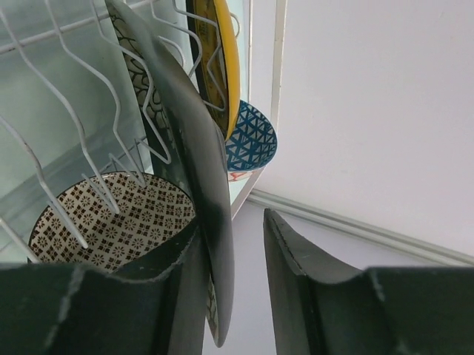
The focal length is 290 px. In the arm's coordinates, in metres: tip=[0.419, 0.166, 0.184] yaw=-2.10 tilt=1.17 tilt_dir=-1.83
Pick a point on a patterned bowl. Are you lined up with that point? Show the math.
Patterned bowl: at (250, 147)
Where the gripper would land, going straight down: (36, 147)
Error right in the picture ≈ 0.127 m
Error up in the picture ≈ -0.044 m
Picture right, in the arm's axes = (cos(yaw), sin(yaw)) = (cos(-2.10), sin(-2.10)) = (-0.505, -0.863)
Picture up, in the arm's axes = (-sin(yaw), cos(yaw)) = (0.863, -0.505)
Move = error right × picture right + error up × picture up = 0.127 × (-0.505, -0.863) + (-0.044) × (0.863, -0.505) = (-0.102, -0.087) m
Target = tip + move = (0.419, 0.166) + (-0.102, -0.087) = (0.317, 0.079) m
Length of the move = √((-0.102)² + (-0.087)²) = 0.134 m
Lined up (within 0.02 m)? 0.134 ≥ 0.02, so no
